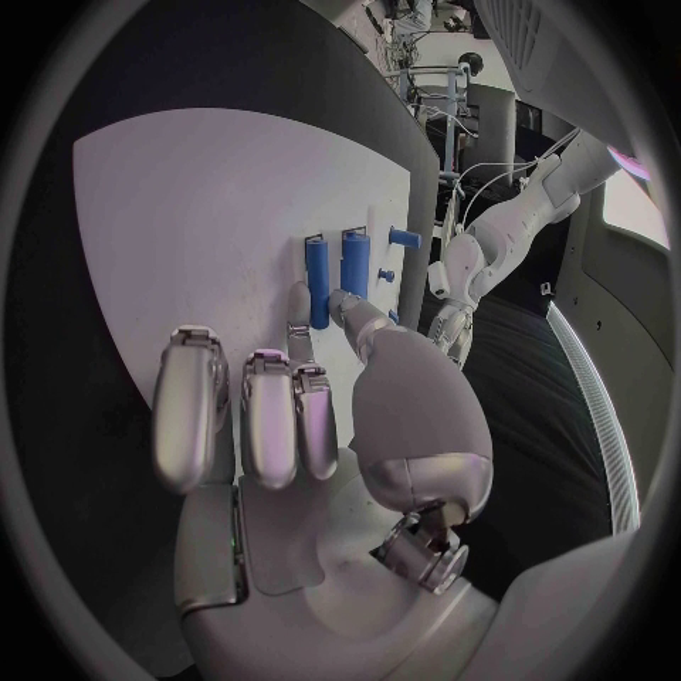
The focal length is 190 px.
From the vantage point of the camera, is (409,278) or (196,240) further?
(409,278)

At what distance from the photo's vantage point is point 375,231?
0.21 metres

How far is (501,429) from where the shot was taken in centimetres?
89.9

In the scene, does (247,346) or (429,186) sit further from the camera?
(429,186)

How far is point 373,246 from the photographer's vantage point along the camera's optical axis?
0.21 metres

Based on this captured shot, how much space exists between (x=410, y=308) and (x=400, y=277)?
7.24 inches

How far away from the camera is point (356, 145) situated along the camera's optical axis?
15.1 centimetres

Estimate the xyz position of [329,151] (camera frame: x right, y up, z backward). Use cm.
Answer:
(-0.5, 12.4, -12.7)

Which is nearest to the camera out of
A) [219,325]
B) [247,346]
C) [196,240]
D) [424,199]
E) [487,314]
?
[196,240]

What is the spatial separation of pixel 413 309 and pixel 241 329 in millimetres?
541

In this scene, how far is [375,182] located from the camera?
19.3cm

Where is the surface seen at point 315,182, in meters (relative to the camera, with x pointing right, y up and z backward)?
(-0.015, 0.096, -0.127)

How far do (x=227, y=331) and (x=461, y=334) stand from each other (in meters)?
0.40

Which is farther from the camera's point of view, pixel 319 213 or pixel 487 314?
pixel 487 314

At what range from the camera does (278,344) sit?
14.0 centimetres

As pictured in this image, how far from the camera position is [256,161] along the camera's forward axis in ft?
0.28

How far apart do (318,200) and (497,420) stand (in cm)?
144.1

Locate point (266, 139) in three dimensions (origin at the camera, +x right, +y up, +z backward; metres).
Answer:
(-0.041, 0.096, -0.086)

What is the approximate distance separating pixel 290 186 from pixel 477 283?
0.37 meters

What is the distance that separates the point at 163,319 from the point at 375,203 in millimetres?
221

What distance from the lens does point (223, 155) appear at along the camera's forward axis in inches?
2.78

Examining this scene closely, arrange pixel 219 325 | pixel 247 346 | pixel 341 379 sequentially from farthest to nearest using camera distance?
pixel 341 379 → pixel 247 346 → pixel 219 325

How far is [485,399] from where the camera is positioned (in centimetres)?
106.0
